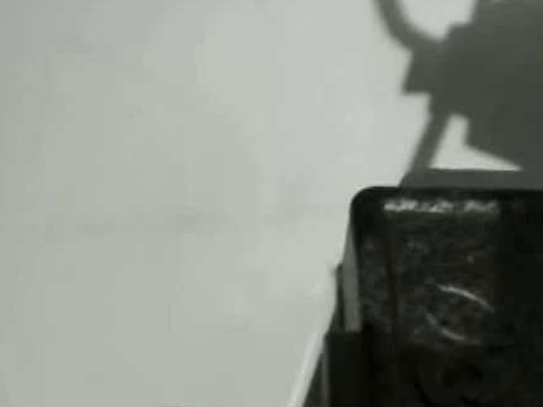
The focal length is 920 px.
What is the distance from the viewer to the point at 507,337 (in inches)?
6.42

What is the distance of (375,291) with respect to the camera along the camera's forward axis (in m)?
0.169

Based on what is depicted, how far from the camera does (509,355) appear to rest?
0.161 meters

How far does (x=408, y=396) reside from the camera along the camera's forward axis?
6.13 inches

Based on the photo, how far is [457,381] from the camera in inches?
6.19

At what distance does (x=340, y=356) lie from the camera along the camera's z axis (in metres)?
0.147

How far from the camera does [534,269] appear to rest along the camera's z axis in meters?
0.174

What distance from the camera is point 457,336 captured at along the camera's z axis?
16.3 centimetres
